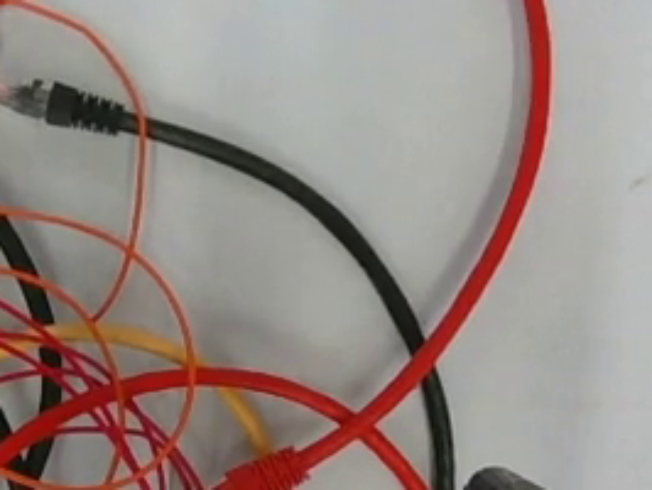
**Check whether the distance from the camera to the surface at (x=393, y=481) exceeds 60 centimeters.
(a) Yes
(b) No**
b

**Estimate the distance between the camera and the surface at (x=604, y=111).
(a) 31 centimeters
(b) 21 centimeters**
a

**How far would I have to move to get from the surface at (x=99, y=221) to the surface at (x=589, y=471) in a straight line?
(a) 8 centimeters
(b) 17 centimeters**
b

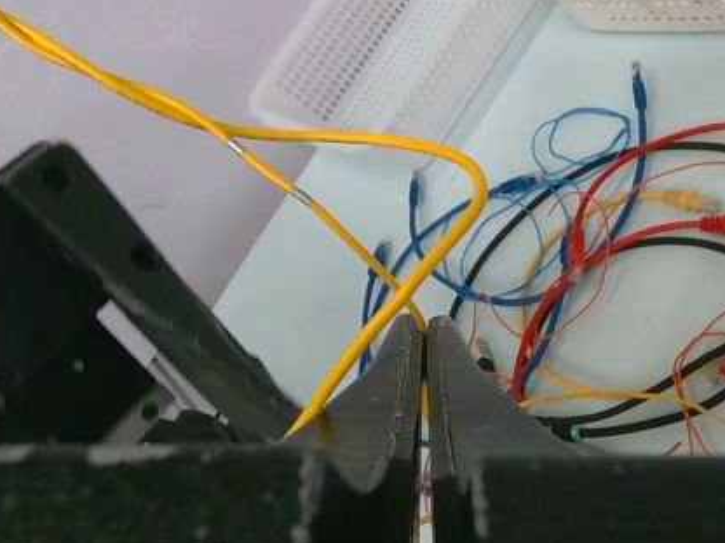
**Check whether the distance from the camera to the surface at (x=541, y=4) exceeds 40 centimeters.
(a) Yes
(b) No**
a

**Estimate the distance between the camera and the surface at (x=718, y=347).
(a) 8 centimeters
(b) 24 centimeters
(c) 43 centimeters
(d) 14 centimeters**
c

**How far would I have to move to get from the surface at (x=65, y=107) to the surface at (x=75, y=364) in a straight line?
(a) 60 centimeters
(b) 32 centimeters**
a

